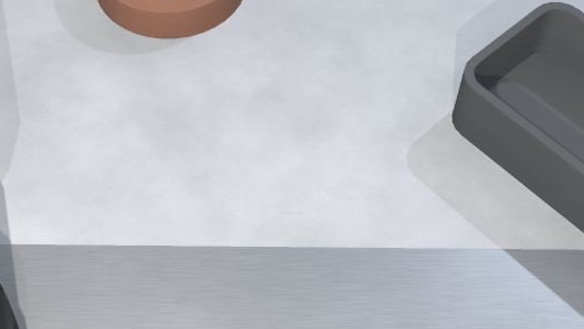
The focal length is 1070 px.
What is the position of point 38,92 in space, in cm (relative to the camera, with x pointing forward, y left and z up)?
(63.9, 15.3, 4.3)

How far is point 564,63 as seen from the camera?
2.174 ft

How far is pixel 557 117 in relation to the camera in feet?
2.095

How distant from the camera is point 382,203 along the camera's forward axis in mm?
604

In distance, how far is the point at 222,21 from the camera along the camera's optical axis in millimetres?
676

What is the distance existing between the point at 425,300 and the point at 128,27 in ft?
0.829

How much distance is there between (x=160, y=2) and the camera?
0.652 meters

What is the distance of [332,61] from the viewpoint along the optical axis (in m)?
0.662

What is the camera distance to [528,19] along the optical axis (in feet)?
2.064

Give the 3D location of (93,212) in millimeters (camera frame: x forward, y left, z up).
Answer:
(593, 110, -27)

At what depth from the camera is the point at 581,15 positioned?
2.075 feet

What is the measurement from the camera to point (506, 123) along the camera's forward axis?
59.3 cm

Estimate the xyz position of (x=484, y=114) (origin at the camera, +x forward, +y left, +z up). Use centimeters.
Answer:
(60.4, -10.7, 2.8)
